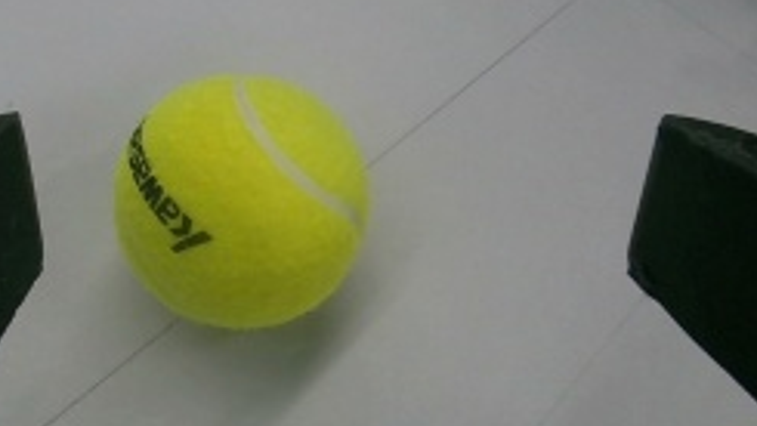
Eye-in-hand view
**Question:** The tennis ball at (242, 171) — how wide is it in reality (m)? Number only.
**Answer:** 0.062

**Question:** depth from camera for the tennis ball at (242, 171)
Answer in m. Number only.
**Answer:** 0.151

